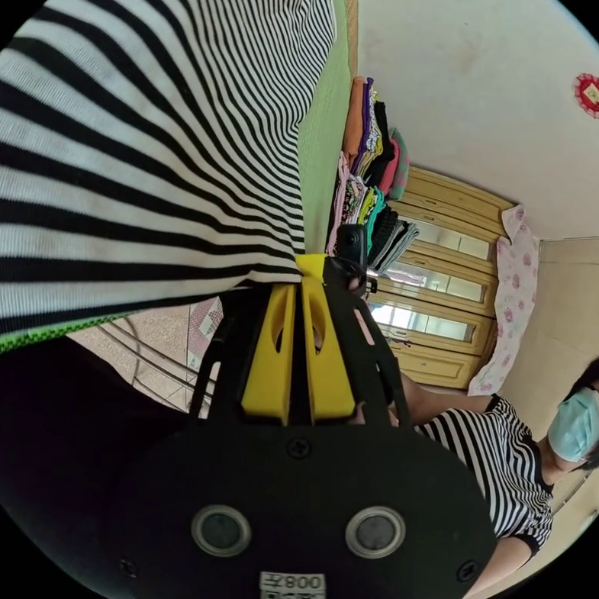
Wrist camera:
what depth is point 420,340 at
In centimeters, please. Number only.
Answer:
200.0
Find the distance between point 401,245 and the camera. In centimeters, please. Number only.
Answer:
157.0
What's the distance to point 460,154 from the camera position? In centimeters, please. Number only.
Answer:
128.3
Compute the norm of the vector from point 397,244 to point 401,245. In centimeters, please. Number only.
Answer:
4.1
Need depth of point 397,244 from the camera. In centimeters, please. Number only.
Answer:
157.0
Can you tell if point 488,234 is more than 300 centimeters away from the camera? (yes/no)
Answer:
no
